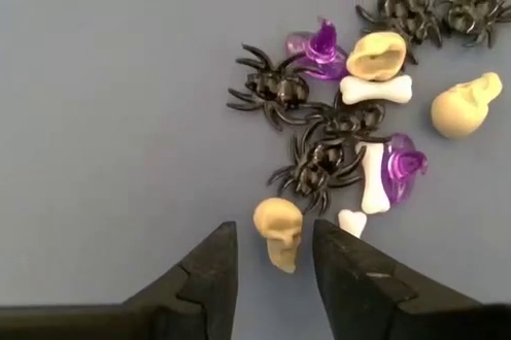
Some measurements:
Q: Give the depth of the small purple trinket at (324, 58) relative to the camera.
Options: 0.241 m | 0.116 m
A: 0.116 m
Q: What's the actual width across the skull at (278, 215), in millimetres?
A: 13 mm.
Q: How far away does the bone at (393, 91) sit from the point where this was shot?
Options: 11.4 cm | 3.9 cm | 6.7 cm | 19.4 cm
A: 11.4 cm
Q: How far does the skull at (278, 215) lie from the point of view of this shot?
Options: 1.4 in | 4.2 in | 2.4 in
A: 4.2 in
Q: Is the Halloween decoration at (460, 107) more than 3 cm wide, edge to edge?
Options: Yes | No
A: No
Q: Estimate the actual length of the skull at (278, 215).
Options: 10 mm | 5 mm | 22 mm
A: 22 mm
